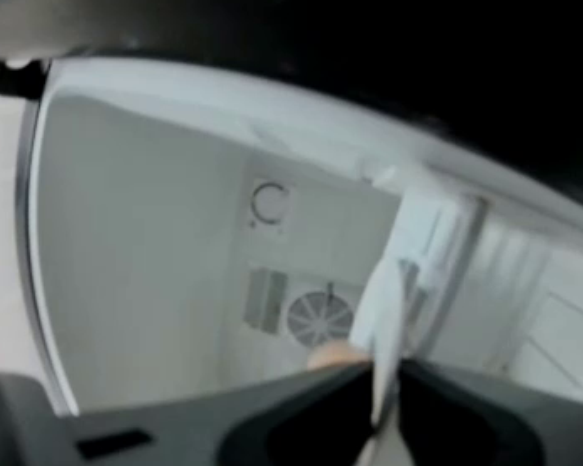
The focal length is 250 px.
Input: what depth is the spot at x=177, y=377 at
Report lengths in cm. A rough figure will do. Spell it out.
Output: twenty-five centimetres
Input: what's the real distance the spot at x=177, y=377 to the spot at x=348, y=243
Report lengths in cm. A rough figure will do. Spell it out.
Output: twenty-four centimetres
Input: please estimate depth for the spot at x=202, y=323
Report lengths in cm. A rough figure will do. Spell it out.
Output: twenty-nine centimetres
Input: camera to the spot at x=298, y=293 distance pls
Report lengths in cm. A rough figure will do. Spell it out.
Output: thirty centimetres
